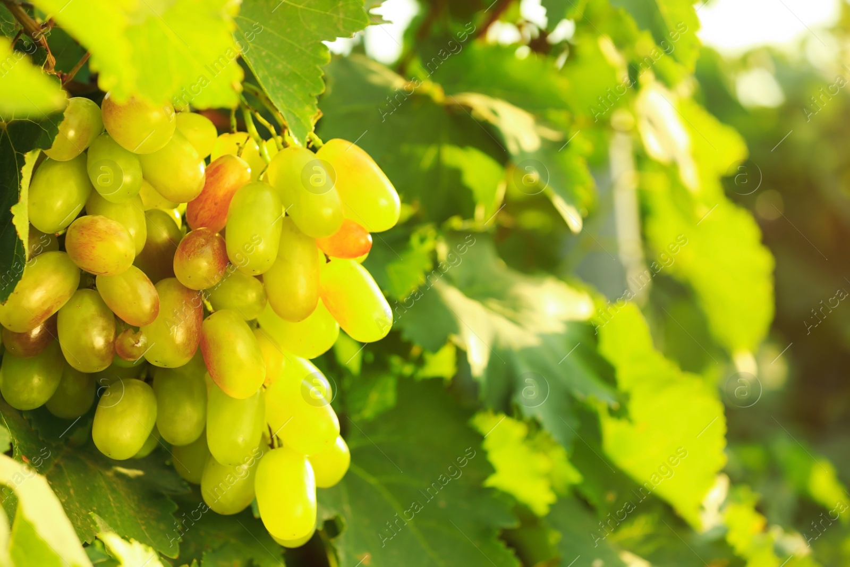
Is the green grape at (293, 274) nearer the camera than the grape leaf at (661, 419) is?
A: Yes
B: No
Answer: A: Yes
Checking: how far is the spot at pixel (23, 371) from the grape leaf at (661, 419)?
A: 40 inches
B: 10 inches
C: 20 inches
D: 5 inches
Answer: B: 10 inches
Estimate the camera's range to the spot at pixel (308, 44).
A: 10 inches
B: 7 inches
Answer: A: 10 inches
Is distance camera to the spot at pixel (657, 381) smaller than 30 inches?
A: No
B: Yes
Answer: B: Yes
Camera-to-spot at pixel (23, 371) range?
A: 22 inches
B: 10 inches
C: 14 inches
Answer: B: 10 inches
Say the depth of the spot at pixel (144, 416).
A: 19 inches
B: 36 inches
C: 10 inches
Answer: C: 10 inches
